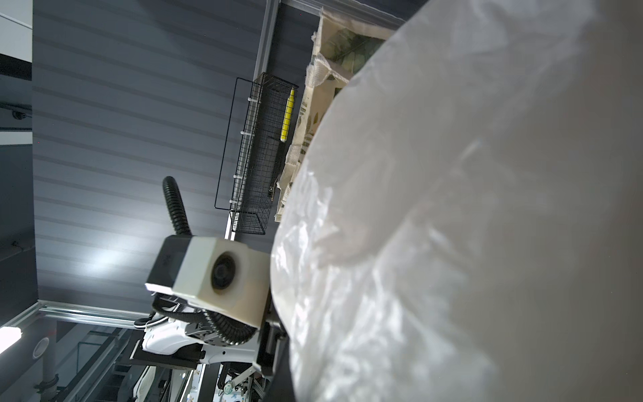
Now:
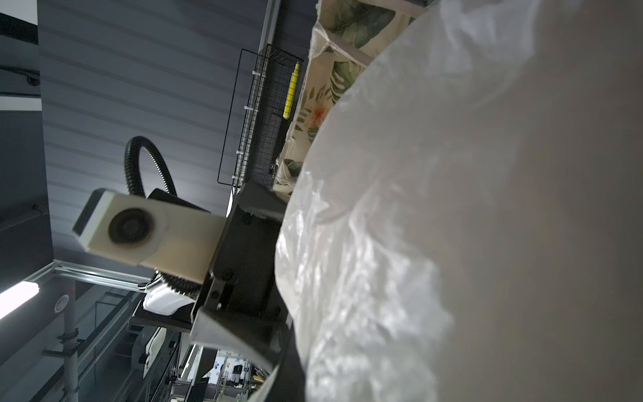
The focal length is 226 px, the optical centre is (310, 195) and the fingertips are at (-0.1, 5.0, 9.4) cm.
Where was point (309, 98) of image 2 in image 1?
[313, 123]
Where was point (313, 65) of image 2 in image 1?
[316, 93]
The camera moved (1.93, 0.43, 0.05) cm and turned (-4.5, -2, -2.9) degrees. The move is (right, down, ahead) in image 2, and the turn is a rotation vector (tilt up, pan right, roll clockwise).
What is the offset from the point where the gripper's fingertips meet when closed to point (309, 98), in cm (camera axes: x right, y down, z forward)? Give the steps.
Same point in image 1: (313, 123)
Lens distortion: small
With the camera's turn undone = (313, 123) rotated by (4.5, 2, 2.9) degrees = (325, 103)
Parallax in x = 325 - 309 = 16 px
Pixels from centre = 325 - 310 = 15 px
Depth = (focal length × move right - pixels from centre × move ahead) / parallax = (226 × 1.93 - 15 × 0.05) / 16 = (436.18 - 0.75) / 16 = 435.43 / 16 = 27.2 cm
Right of the camera ≈ -0.1 cm
Down from the camera ≈ -11.0 cm
From the fingertips = (right, down, depth) - fingertips = (-0.1, -11.0, 27.2) - (-0.1, 5.0, 9.4) = (0.0, -16.0, 17.8) cm
Is that point where the fingertips would close? no
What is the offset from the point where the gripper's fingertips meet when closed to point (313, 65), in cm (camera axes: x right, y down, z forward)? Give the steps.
Same point in image 1: (316, 93)
Lens distortion: small
With the camera's turn undone = (316, 93) rotated by (4.5, 2, 2.9) degrees = (330, 71)
Parallax in x = 330 - 313 = 17 px
Pixels from centre = 330 - 310 = 20 px
Depth = (focal length × move right - pixels from centre × move ahead) / parallax = (226 × 1.93 - 20 × 0.05) / 17 = (436.18 - 1) / 17 = 435.18 / 17 = 25.6 cm
Right of the camera ≈ 0.4 cm
Down from the camera ≈ -13.9 cm
From the fingertips = (right, down, depth) - fingertips = (0.4, -13.9, 25.6) - (-0.1, 5.0, 9.4) = (0.5, -18.9, 16.2) cm
Is that point where the fingertips would close? no
